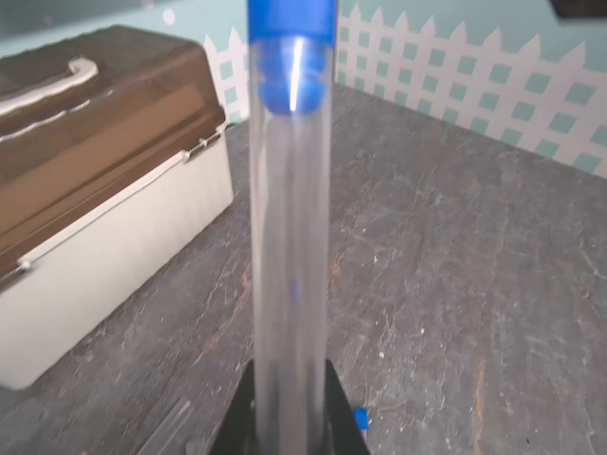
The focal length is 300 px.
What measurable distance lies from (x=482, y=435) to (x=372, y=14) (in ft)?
2.421

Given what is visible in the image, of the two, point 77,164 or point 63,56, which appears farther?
point 63,56

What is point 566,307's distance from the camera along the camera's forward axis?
35.5 cm

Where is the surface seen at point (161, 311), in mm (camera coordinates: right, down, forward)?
(-164, 90, 346)

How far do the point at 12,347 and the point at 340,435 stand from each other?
316mm

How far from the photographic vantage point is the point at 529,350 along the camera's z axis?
0.324 m

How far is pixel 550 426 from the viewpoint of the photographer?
28.1cm

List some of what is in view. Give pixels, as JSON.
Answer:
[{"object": "stopper", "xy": [290, 3]}, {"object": "test tube", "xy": [292, 227]}]

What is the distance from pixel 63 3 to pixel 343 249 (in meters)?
0.488

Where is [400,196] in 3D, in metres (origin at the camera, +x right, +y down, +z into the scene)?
(0.150, -0.046, 0.477)

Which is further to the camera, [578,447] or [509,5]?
[509,5]

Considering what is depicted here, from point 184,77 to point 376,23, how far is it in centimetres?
55.8

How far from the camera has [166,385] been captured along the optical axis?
29.6 cm

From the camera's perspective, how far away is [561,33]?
488 millimetres

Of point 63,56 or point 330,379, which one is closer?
point 330,379

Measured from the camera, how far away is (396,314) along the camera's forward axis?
0.347 metres

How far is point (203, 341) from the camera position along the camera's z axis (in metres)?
0.325

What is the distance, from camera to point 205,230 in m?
0.427
